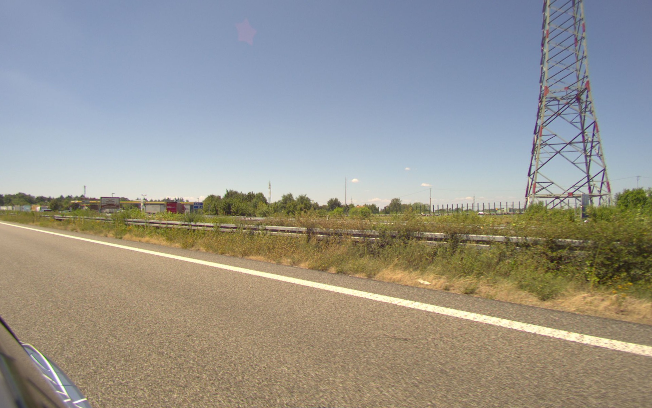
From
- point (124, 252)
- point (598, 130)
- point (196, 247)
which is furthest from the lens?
point (598, 130)

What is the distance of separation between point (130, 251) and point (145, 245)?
196cm

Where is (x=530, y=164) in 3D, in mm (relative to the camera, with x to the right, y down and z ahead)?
(33353, -5948, 53783)

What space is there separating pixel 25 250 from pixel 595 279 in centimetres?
1659

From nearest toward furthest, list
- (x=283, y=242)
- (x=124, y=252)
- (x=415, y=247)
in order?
(x=415, y=247) → (x=283, y=242) → (x=124, y=252)

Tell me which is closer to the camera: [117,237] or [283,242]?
[283,242]

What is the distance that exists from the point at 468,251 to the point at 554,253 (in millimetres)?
1496

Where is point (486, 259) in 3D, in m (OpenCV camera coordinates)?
(3.08, 1.02, 6.32)

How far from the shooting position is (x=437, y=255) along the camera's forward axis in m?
7.73

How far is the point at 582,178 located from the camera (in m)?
52.5

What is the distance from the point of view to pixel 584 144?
52.0 m

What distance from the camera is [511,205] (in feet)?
147

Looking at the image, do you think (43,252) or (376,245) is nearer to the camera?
(376,245)

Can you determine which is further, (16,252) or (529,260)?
(16,252)

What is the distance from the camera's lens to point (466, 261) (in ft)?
21.7

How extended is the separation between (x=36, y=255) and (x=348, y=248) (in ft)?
32.9

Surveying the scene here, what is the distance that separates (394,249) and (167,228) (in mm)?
12358

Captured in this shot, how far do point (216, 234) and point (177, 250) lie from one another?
2.01 metres

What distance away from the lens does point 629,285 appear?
15.0 feet

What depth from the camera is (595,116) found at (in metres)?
46.3

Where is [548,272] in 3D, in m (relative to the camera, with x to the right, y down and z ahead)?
(3.92, 1.16, 5.85)

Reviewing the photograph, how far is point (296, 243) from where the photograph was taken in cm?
1039

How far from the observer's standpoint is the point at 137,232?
58.6 ft
